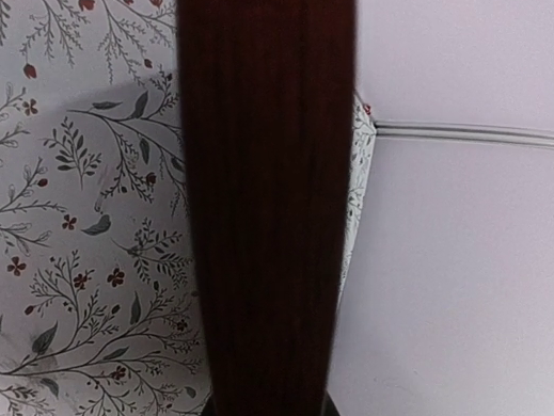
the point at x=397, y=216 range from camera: 78.6 cm.
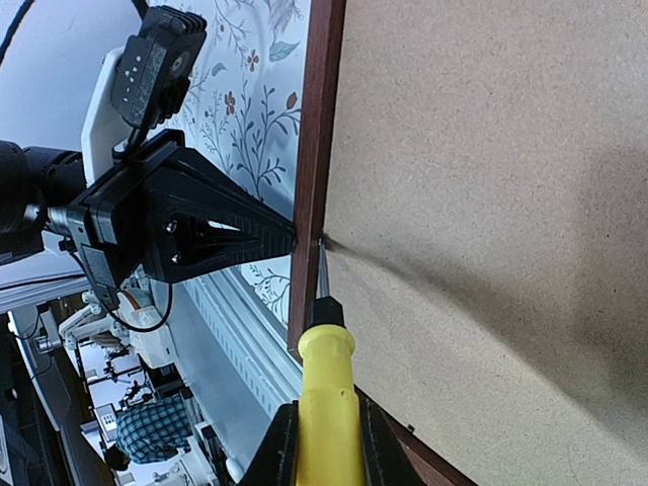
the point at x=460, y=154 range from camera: 10.5 cm.
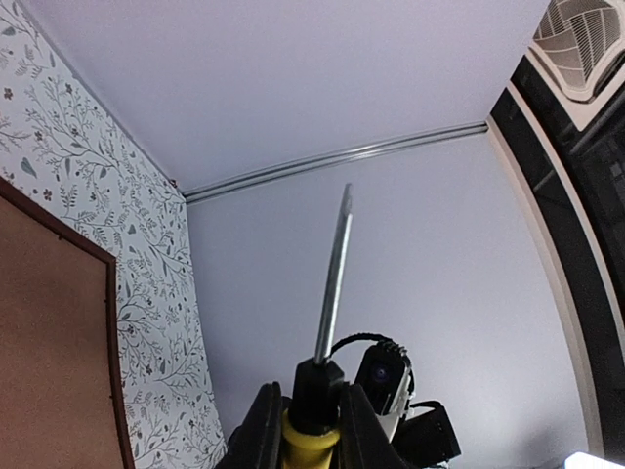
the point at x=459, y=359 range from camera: 71.8 cm.
